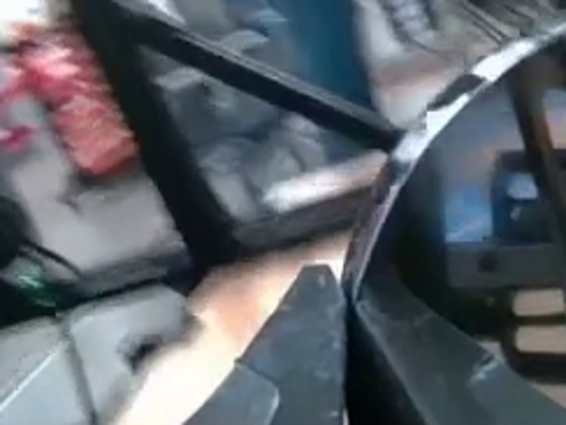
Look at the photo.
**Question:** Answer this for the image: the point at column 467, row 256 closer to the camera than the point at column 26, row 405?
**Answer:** Yes.

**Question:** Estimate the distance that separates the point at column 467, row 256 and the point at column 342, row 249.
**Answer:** Around 464 mm.

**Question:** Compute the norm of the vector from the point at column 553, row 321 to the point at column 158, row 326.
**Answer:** Around 489 mm.

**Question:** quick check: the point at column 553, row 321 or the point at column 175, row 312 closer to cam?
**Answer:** The point at column 553, row 321.

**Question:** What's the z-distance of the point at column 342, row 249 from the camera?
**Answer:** Around 587 mm.

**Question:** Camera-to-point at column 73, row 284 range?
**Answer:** Around 723 mm.

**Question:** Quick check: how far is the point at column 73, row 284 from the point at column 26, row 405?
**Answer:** Around 1950 mm.

